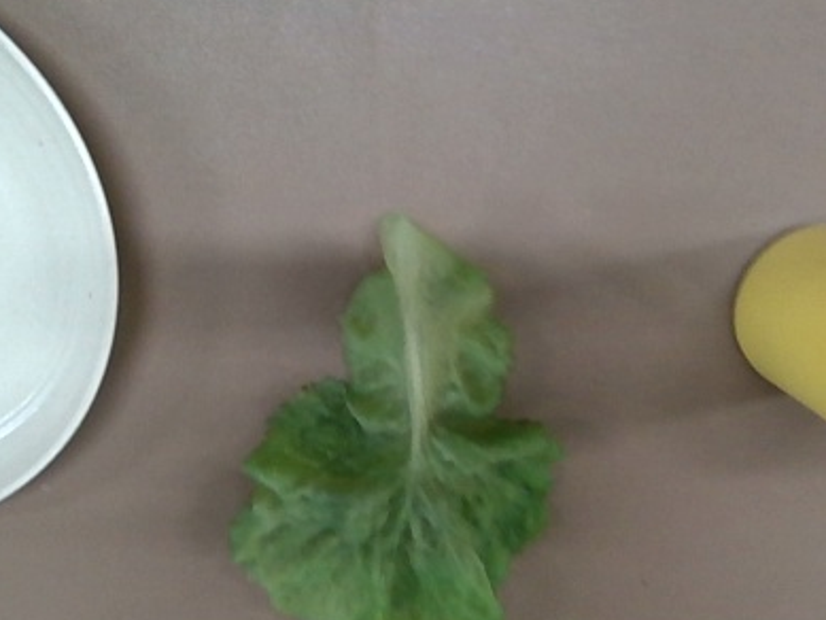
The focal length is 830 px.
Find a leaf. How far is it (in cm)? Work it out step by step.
Location: (404, 487)
Edge pixels: (299, 389), (542, 529)
Span in the image = sqrt((542 - 299)**2 + (529 - 389)**2) = 280 px
Physical span ~ 11.0 cm
Distance from the camera = focal length * physical span / span in the image = 830 * 11.0 / 280 = 32.6 cm
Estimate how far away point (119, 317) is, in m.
0.30
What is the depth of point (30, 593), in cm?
33.0
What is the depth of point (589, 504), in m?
0.33
